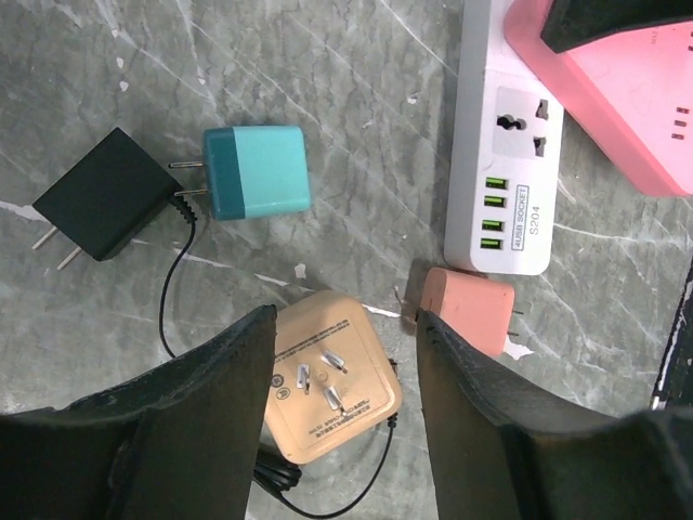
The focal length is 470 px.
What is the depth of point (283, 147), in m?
0.215
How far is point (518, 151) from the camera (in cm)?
24.2
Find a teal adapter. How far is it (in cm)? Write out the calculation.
Position in the image: (255, 159)
Edge pixels: (234, 127), (244, 218)
Size in pixels = sqrt((244 - 234)^2 + (218 - 127)^2) = 92 px
True size: about 4.0 cm
Distance from the camera = focal length * true size / size in pixels = 470 * 4.0 / 92 = 20.4 cm
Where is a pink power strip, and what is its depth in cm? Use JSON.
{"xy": [643, 83], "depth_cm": 22.3}
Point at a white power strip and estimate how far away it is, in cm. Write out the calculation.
Position in the image: (509, 113)
Edge pixels: (496, 272), (514, 53)
Size in pixels = sqrt((514 - 496)^2 + (272 - 53)^2) = 220 px
True size: about 11.3 cm
Distance from the camera = focal length * true size / size in pixels = 470 * 11.3 / 220 = 24.1 cm
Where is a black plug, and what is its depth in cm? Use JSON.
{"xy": [117, 189], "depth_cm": 19.9}
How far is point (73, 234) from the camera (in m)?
0.195
